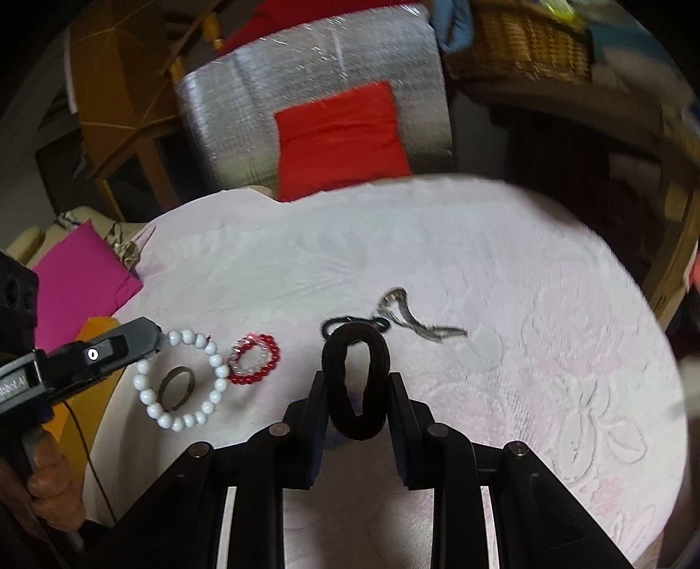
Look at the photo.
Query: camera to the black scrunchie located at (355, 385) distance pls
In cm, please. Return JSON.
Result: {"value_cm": 22.3}
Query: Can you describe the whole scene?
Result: A black gripper reaches over a table covered with a pale patterned cloth, where bracelets and other small loop-shaped items are laid out. A chair with a shiny silver cover stands on the far side, with a wicker basket and wooden furniture behind it. At the left, a hand holds another dark device near the table.
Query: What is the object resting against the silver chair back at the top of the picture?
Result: A red cushion
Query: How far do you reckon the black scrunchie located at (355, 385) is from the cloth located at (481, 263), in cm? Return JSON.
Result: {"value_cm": 21.0}
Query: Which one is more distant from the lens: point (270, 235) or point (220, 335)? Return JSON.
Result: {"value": "point (270, 235)"}
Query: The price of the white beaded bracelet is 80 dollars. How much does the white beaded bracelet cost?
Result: 80 dollars
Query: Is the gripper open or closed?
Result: Partly open, gripping a dark loop
